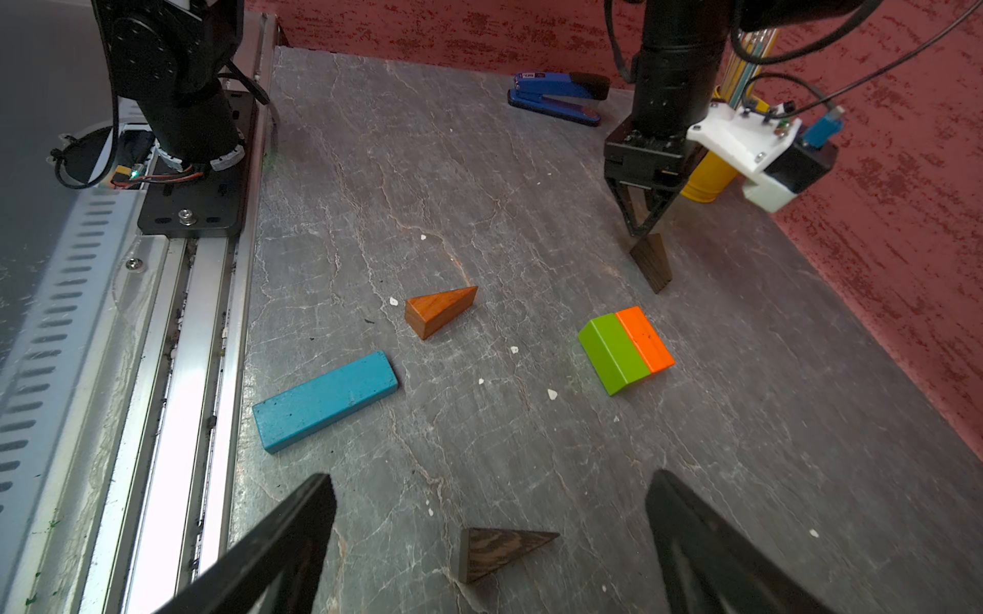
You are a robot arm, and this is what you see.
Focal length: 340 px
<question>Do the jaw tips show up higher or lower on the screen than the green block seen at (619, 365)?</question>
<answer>In the frame, the jaw tips appear lower than the green block seen at (619, 365).</answer>
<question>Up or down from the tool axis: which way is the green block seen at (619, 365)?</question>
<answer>It's down in the gripper's frame.</answer>
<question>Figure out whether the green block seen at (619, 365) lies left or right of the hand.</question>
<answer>Confirmed: right.</answer>
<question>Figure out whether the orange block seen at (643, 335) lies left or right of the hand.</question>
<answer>Confirmed: right.</answer>
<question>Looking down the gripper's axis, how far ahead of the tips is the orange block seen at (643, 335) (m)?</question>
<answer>Looks like 0.208 metres.</answer>
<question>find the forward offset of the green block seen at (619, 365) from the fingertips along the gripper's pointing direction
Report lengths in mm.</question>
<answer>178 millimetres ahead.</answer>
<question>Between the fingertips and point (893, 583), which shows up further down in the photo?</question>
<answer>Point (893, 583) is further down in the photo.</answer>
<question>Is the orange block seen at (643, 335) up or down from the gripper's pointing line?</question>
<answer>Move down.</answer>
